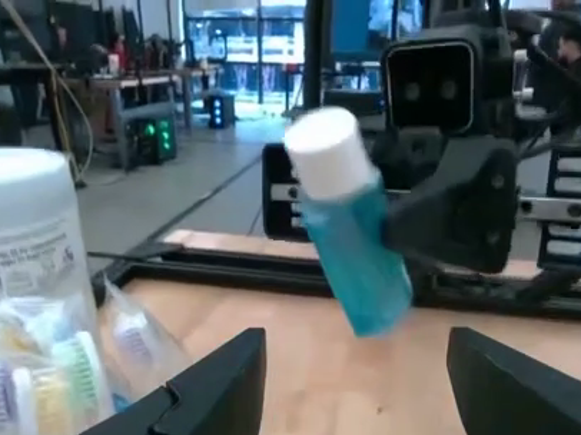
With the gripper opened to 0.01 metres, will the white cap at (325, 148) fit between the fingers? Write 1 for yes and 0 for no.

0

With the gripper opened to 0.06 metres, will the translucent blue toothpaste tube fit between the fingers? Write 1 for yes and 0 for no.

1

